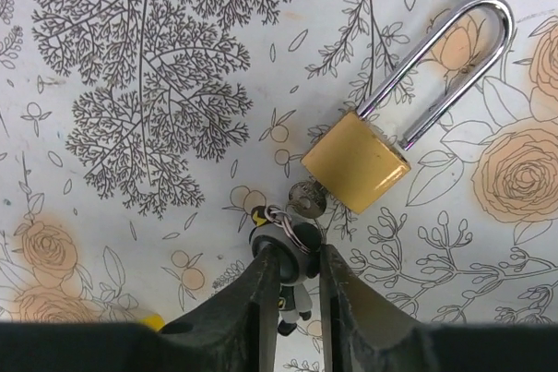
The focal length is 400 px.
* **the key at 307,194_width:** 1.5 cm
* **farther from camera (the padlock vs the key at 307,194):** the key
